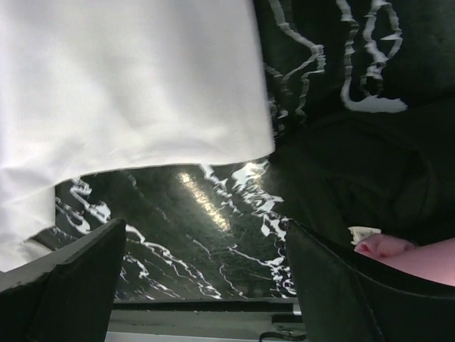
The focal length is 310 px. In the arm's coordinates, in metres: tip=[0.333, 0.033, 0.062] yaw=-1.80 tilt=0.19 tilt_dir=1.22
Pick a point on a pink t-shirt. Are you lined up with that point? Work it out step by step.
Pink t-shirt: pixel (416, 251)
Where the gripper would land: (217, 166)
Error right in the image ≈ 0.103 m
Error up in the image ≈ -0.008 m
Image right, in the arm's axes = (cos(yaw), sin(yaw)) = (cos(-1.80), sin(-1.80)) = (-0.227, -0.974)
Image up, in the arm's axes = (-sin(yaw), cos(yaw)) = (0.974, -0.227)
Move = error right * image right + error up * image up = 0.103 * (-0.227, -0.974) + (-0.008) * (0.974, -0.227) = (-0.031, -0.099) m
Target = tip + move = (0.333, 0.033) + (-0.031, -0.099) = (0.302, -0.066) m
Distance to move = sqrt((-0.031)^2 + (-0.099)^2) = 0.104 m
Lined up (within 0.02 m)? 0.104 >= 0.02, so no
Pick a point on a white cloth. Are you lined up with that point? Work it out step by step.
White cloth: pixel (110, 90)
Where the gripper would land: (217, 166)
Error right in the image ≈ -0.061 m
Error up in the image ≈ 0.037 m
Image right, in the arm's axes = (cos(yaw), sin(yaw)) = (cos(-1.80), sin(-1.80)) = (-0.227, -0.974)
Image up, in the arm's axes = (-sin(yaw), cos(yaw)) = (0.974, -0.227)
Move = error right * image right + error up * image up = -0.061 * (-0.227, -0.974) + 0.037 * (0.974, -0.227) = (0.050, 0.051) m
Target = tip + move = (0.333, 0.033) + (0.050, 0.051) = (0.383, 0.084) m
Distance to move = sqrt(0.050^2 + 0.051^2) = 0.071 m
Lined up (within 0.02 m)? 0.071 >= 0.02, so no
